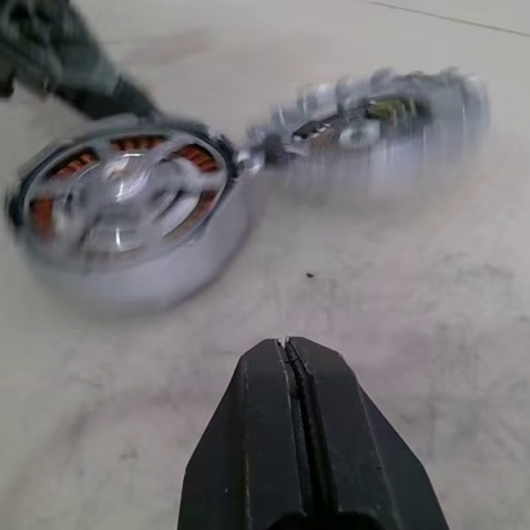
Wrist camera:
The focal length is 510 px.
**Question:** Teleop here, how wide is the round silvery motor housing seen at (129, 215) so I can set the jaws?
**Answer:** 8.1 cm

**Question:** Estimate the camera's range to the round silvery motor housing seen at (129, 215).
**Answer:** 17.8 cm

